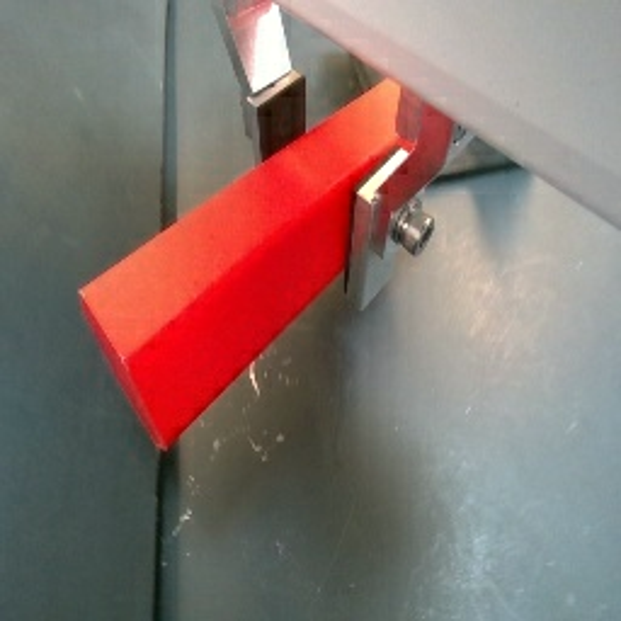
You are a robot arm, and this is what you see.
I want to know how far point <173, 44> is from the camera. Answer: 30.0 cm
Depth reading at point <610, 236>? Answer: 20.5 cm
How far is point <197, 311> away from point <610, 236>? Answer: 22.3 cm
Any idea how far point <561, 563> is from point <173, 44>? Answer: 34.3 cm
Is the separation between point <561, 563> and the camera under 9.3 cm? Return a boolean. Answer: False
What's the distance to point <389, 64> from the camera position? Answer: 7.6 cm
